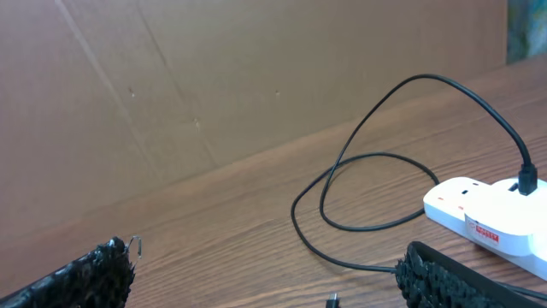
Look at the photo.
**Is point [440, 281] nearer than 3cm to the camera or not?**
nope

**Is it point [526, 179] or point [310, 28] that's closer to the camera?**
point [526, 179]

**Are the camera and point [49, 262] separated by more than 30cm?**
yep

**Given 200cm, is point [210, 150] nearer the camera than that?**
yep

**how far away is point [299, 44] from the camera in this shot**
approx. 56cm

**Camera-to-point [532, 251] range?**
approx. 21cm

